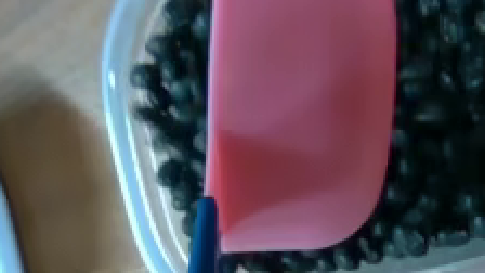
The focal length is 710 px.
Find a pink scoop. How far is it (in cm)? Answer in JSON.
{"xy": [304, 29], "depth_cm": 13.3}
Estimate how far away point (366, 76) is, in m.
0.135
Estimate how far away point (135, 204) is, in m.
0.223
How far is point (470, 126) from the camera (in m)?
0.192
